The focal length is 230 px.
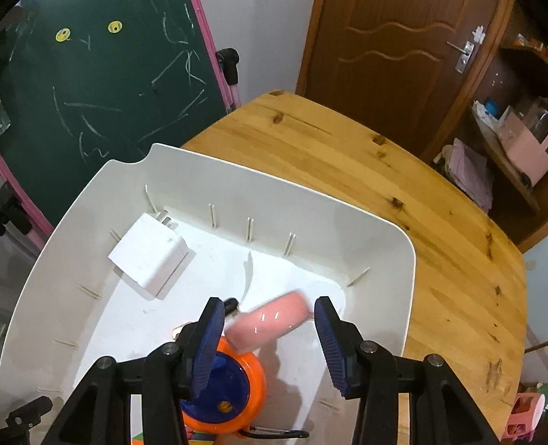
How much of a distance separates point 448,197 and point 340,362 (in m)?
0.377

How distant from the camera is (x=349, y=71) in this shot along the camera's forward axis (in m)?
1.037

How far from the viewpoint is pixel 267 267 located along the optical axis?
0.691 feet

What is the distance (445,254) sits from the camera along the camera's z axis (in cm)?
24.8

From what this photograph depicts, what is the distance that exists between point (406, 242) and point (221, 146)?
9.97 inches

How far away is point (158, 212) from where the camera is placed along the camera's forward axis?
0.749 feet

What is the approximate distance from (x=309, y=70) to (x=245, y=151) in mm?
1223

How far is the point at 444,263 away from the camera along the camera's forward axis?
0.241 meters

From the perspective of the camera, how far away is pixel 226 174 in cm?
16.6

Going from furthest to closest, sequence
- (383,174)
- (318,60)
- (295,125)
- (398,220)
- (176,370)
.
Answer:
(318,60) > (295,125) > (383,174) > (398,220) > (176,370)

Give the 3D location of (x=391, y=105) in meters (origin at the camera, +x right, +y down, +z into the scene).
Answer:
(0.633, -0.646, 1.032)

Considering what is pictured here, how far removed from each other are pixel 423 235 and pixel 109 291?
1.205 ft

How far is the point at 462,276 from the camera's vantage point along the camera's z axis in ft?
0.766

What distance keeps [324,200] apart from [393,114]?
1.244m

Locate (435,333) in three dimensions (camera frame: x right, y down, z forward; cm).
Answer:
(17.9, 11.7, 18.9)

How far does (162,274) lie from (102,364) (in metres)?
0.126

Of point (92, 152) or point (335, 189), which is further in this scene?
point (92, 152)

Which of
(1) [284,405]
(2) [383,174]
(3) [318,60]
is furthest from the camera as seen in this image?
(3) [318,60]

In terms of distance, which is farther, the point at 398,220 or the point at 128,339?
the point at 398,220

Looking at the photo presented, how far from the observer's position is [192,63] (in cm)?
40.1

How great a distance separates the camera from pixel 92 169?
0.322m

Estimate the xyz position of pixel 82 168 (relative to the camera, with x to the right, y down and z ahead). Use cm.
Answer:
(-34.1, -10.6, 30.4)

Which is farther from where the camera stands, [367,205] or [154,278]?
[367,205]
